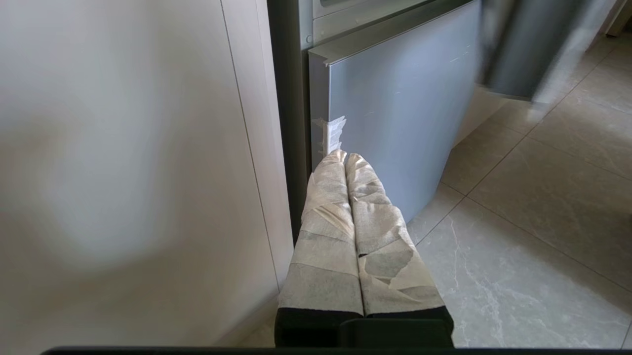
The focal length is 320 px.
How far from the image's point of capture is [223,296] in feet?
2.440

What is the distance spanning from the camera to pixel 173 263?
571mm

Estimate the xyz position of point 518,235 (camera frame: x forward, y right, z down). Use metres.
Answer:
(1.218, 0.766, 0.207)

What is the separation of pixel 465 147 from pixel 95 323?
5.115 feet

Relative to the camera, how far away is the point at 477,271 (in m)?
1.115

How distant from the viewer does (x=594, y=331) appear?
38.23 inches

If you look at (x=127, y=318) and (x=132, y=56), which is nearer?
(x=132, y=56)

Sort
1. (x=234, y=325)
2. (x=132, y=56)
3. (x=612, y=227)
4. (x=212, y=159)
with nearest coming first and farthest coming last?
(x=132, y=56)
(x=212, y=159)
(x=234, y=325)
(x=612, y=227)

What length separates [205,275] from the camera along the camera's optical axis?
0.651 metres

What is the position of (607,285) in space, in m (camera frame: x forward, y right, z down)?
(1.074, 0.969, 0.347)

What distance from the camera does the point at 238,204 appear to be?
611mm

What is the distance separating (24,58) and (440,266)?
3.805 ft

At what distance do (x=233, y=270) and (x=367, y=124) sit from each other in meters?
0.425

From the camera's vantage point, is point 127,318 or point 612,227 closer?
point 127,318

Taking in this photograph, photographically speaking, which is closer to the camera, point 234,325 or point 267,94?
point 267,94

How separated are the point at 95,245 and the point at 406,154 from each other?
0.685 metres

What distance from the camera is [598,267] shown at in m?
1.119

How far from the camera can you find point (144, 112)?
39.7 centimetres

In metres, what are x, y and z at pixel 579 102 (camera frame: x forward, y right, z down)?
(1.866, 1.525, -0.448)

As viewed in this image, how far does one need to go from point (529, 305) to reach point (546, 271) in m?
0.167

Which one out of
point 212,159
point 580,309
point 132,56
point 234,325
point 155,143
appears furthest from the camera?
point 580,309

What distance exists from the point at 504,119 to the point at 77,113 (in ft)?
6.262

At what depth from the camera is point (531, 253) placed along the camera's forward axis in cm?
116.2
